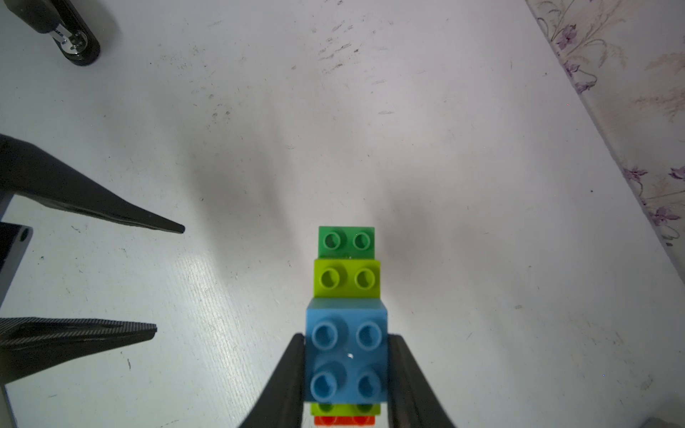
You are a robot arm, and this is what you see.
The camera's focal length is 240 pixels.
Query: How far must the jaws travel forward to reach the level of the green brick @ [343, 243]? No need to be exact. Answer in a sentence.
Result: Looking down the gripper's axis, the fingertips are behind the green brick @ [343, 243] by 33 mm.
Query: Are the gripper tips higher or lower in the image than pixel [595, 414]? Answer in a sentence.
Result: The gripper tips are higher in the image.
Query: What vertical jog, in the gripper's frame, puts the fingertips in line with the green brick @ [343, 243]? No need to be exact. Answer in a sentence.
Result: To bring the jaws onto the green brick @ [343, 243] vertically in the wrist view, the gripper should travel 25 mm up.
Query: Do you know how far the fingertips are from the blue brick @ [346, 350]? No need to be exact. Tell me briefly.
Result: The blue brick @ [346, 350] sits 13 mm from the gripper's fingertips.
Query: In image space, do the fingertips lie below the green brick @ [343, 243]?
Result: Yes.
